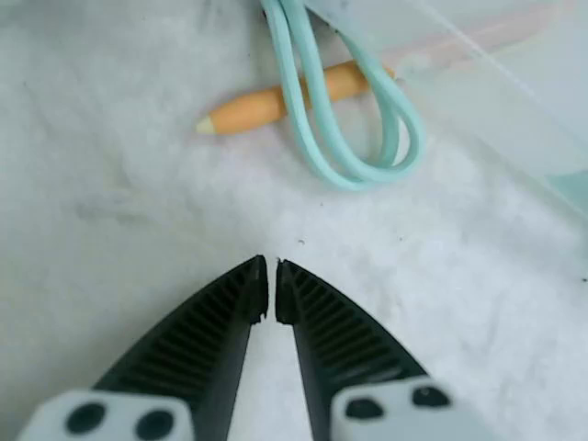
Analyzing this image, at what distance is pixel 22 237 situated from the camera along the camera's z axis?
154mm

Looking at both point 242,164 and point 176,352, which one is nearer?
point 176,352

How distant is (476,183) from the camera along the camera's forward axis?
19.3 centimetres

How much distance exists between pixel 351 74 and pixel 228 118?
54 millimetres

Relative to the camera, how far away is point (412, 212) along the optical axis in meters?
0.186

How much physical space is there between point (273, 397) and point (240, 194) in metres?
0.083

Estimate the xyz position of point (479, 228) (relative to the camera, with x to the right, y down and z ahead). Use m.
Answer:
(0.082, 0.004, 0.193)

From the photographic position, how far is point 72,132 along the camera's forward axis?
16.0 centimetres

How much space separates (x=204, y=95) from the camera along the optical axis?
6.59 inches

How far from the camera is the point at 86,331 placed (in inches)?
6.14

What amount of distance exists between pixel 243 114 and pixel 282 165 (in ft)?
0.088

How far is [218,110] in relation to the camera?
15.9cm

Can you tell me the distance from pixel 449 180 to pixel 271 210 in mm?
84

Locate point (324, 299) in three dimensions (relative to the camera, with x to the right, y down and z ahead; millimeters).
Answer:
(6, 22, 117)

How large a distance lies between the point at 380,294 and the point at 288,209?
5.5 cm

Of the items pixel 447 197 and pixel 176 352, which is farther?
pixel 447 197

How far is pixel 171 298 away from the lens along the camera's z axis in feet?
0.529

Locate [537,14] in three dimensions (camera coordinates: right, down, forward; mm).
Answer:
(113, -100, 201)

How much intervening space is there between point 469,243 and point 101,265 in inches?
6.17

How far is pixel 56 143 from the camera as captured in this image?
15.9cm

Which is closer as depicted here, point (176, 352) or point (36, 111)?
point (176, 352)
